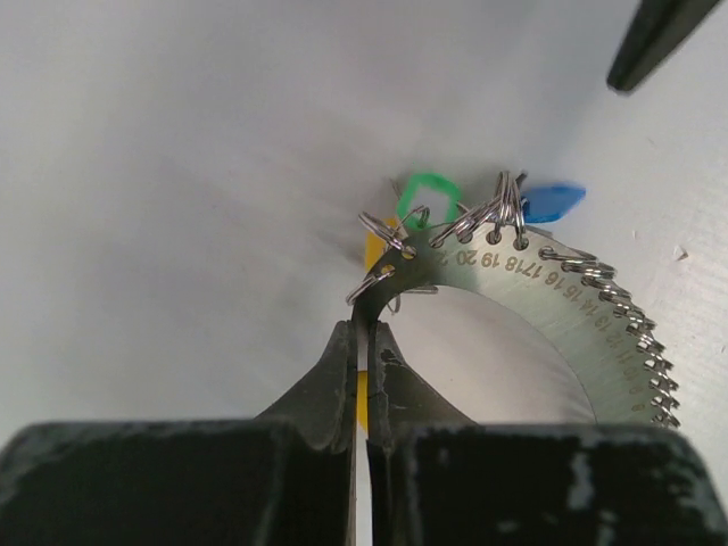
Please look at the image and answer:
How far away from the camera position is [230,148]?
230 mm

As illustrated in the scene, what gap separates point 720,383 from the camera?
0.18 m

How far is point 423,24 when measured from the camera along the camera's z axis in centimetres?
21.1

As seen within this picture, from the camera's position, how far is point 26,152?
254 mm

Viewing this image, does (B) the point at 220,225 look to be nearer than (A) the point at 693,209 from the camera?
No

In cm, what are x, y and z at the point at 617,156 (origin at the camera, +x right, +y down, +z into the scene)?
(10.1, -4.7, 19.4)

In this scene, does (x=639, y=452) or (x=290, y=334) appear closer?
(x=639, y=452)

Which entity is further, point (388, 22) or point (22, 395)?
point (22, 395)

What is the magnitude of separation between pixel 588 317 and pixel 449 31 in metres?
0.14

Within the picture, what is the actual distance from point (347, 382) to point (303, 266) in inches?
5.12

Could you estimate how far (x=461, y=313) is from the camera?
20.6cm

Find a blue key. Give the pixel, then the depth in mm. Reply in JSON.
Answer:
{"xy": [553, 201], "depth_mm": 193}

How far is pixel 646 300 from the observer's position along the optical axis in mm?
191

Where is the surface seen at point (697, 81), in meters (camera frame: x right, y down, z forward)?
(0.130, -0.075, 0.188)

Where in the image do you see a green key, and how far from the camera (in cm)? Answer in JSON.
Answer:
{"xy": [429, 196], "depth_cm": 20.5}

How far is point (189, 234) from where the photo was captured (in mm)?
234

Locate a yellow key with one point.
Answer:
(374, 245)

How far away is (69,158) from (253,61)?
0.352 ft

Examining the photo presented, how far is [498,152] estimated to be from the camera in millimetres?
204

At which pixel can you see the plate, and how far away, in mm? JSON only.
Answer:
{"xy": [556, 307], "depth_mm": 144}

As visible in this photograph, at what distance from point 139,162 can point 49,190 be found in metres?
0.05
